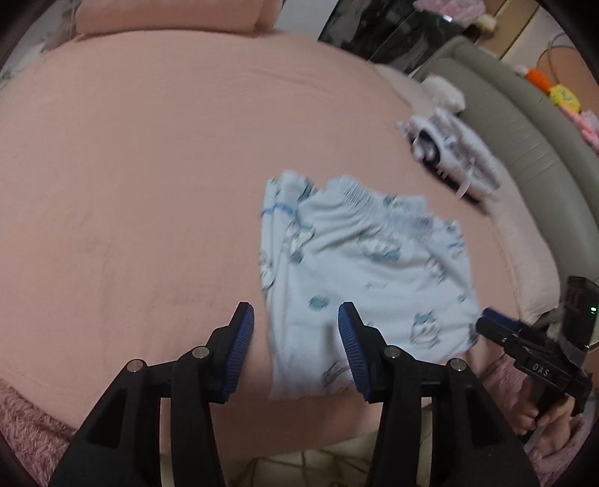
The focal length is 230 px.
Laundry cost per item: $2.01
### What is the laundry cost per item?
The laundry cost per item is $2.01.

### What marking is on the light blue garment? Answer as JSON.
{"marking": "cartoon character print"}

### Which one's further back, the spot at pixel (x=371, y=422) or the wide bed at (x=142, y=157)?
The wide bed at (x=142, y=157).

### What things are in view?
A bed with a pink sheet, a folded light blue garment, a bundled cloth, a green-grey padded headboard, black gripper jaws and a hand holding another black gripper device are in view.

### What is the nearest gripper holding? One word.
Nothing

